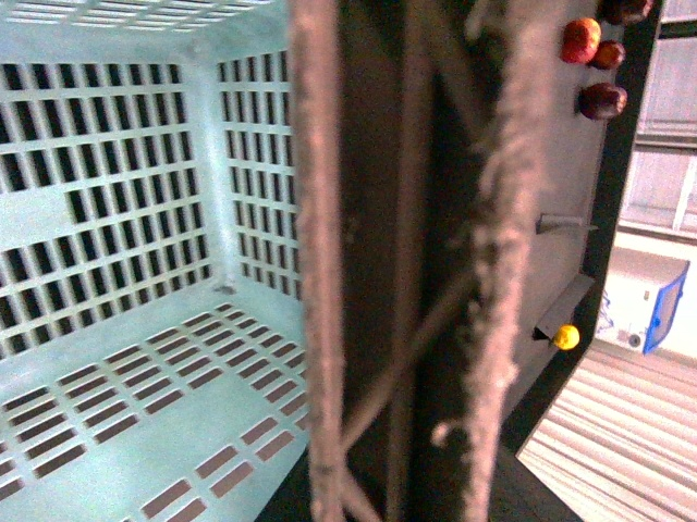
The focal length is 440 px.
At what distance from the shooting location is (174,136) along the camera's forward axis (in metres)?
0.275

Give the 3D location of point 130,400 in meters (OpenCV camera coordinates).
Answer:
(-0.108, 0.066, 0.213)

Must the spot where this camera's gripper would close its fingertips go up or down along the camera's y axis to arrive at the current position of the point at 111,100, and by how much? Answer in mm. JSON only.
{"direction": "up", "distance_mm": 119}

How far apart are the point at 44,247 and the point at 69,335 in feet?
0.145

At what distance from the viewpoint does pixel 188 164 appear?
0.900 feet

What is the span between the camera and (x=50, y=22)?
0.215 metres

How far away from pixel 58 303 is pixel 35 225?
0.137 ft

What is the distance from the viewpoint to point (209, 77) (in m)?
0.269

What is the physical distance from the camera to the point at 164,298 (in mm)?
221

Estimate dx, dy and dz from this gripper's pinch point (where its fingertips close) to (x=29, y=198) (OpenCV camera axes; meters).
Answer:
(-0.168, -0.055, 0.114)

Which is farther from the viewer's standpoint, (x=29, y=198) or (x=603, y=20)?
(x=603, y=20)

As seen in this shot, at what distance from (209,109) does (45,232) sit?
0.122 metres

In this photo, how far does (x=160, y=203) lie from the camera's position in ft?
0.839

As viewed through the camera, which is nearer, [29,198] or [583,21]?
[29,198]

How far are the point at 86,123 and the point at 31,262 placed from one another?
8.9 cm

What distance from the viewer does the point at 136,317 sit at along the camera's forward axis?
0.697ft

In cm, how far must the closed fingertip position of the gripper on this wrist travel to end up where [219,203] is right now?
19.5

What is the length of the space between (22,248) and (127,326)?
0.060m

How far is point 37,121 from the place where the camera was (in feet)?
0.742

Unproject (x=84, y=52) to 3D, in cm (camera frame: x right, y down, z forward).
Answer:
(-14.5, -11.8, 23.7)

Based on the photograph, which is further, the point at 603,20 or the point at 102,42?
the point at 603,20

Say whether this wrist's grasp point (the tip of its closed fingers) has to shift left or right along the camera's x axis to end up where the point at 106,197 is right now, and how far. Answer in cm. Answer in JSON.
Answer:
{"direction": "left", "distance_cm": 14.4}

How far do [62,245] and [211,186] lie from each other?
3.54 inches

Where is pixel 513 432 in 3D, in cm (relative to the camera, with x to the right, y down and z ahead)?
(2.7, 2.7, 7.1)

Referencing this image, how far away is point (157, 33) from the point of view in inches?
9.26
